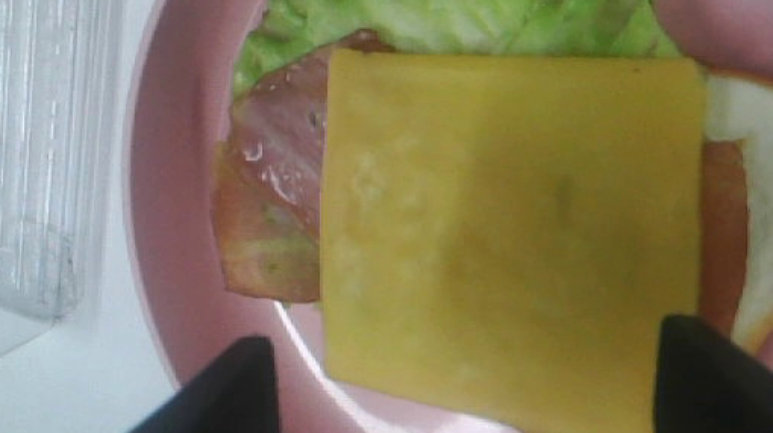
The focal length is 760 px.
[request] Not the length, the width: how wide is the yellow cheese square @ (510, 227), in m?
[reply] 0.084 metres
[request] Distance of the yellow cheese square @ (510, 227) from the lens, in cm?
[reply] 15.9 centimetres
